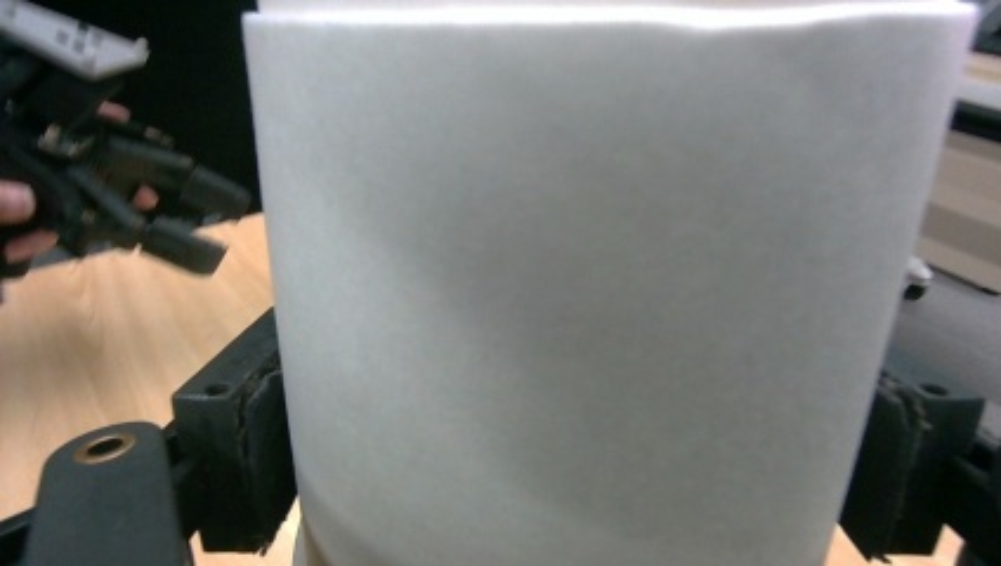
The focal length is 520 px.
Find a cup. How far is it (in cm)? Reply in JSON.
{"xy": [591, 284], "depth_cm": 4.7}
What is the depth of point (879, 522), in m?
0.070
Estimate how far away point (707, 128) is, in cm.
4.2
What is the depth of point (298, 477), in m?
0.071
